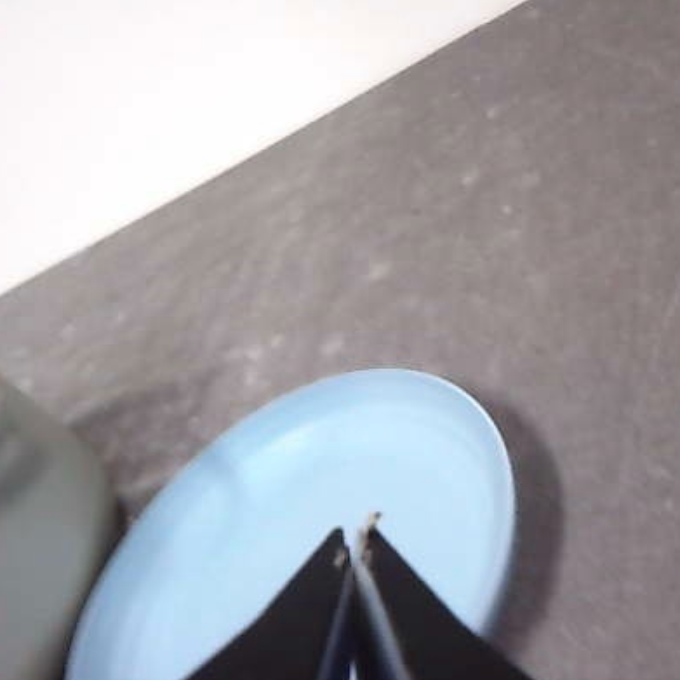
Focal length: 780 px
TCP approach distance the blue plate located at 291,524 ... 0.19 m
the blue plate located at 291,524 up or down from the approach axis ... down
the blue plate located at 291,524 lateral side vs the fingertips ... left
